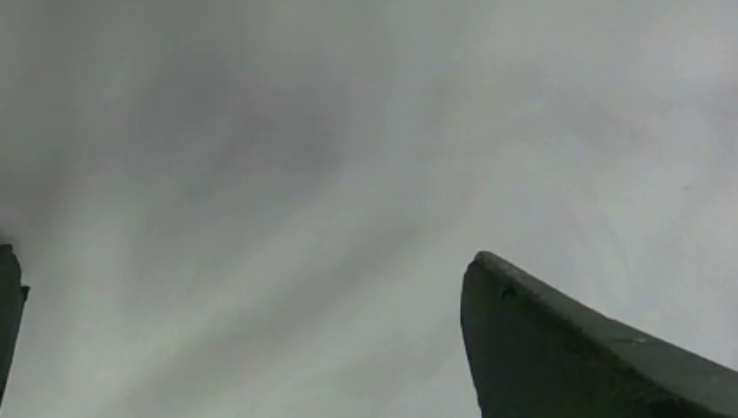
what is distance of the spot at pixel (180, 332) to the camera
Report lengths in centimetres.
17.7
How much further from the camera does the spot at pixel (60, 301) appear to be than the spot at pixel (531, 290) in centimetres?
3.4
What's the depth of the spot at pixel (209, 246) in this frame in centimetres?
17.2
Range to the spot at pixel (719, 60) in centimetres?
22.4
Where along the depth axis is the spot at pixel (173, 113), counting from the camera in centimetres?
15.5
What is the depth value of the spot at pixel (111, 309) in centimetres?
16.6
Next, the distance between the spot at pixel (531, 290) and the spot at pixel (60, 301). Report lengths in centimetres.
9.9
